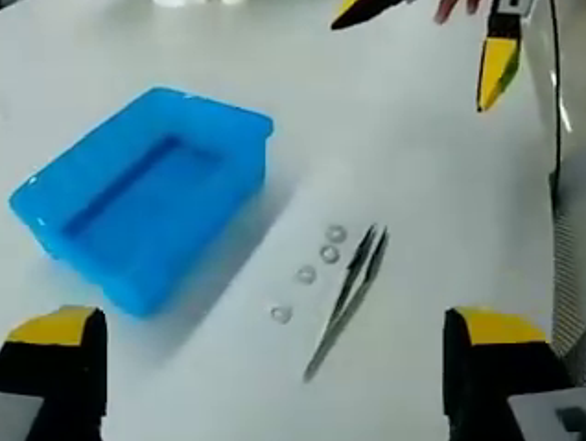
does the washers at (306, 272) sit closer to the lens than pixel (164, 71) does Yep
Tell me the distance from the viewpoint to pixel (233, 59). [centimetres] 45.5 centimetres from the camera.
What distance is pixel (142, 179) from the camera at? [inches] Pixel (142, 179) sits about 11.9 inches away.
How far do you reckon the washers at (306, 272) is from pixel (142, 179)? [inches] Looks like 6.1 inches.
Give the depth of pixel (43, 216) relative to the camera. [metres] Its depth is about 0.242 metres.
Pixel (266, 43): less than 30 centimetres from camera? Nope
